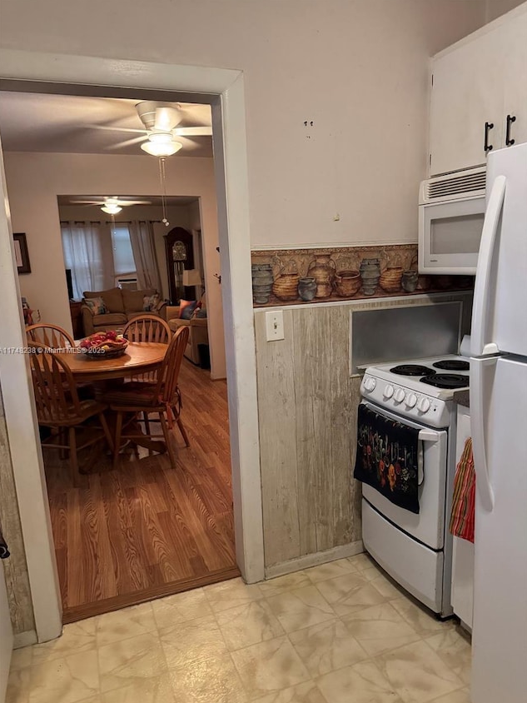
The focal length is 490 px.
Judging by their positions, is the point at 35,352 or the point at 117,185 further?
the point at 117,185

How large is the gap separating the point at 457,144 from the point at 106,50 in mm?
1368

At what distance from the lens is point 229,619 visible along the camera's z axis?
6.45 feet

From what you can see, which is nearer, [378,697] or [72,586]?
[378,697]

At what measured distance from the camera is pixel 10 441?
5.65ft

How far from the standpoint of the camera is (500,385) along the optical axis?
1267mm

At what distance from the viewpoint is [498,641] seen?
137 centimetres

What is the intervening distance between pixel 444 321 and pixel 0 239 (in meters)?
1.89

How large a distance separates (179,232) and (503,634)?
9.04 metres

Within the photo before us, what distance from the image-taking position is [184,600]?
210 cm

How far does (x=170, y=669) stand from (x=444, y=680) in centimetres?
95

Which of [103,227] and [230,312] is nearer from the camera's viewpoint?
[230,312]

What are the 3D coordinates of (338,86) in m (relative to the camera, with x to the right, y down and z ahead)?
(0.30, -1.06, 1.94)

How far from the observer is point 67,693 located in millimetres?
1647

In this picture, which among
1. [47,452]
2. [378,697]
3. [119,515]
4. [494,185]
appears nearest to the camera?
[494,185]

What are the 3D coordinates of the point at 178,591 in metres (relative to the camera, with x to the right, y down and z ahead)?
(-0.38, 1.06, 2.15)

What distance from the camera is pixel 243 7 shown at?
5.75 ft

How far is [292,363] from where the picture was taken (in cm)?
208

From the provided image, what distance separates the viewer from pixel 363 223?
2.10 m

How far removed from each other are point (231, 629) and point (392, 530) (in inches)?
30.0

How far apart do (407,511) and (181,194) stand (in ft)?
14.5

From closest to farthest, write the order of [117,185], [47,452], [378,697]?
[378,697], [47,452], [117,185]

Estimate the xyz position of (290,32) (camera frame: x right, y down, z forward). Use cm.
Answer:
(10, -120, 183)
